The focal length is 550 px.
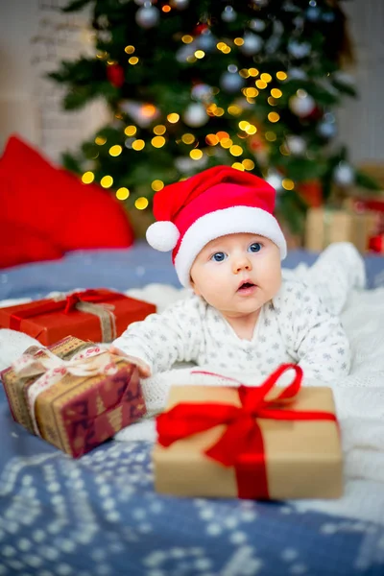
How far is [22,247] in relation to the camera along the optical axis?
194 centimetres

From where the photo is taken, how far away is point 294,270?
1689 millimetres

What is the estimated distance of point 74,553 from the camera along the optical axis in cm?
66

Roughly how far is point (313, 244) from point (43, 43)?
1718 millimetres

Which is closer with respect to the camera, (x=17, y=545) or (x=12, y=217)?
(x=17, y=545)

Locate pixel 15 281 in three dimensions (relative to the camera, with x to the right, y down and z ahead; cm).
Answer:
(-54, -2, 168)

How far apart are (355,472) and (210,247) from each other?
434mm

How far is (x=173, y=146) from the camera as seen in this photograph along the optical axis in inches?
96.2

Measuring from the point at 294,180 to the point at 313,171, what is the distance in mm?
110

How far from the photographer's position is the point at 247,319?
1.04 m

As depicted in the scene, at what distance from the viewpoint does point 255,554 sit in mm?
599

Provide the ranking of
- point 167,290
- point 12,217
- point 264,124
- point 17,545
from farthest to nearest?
point 264,124 > point 12,217 > point 167,290 > point 17,545

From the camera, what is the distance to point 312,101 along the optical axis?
2375mm

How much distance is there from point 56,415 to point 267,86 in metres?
2.03

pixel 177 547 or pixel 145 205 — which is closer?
pixel 177 547

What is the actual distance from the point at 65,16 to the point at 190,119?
1165 mm

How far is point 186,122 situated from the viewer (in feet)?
7.87

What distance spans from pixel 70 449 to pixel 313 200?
2.42 m

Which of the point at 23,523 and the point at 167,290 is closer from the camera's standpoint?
the point at 23,523

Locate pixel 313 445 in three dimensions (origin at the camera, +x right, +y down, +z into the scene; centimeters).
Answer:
(14, 18, 63)

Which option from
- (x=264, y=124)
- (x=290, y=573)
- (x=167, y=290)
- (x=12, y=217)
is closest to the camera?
(x=290, y=573)

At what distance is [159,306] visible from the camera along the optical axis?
136cm

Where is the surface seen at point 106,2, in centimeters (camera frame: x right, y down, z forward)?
(-35, -117, 224)
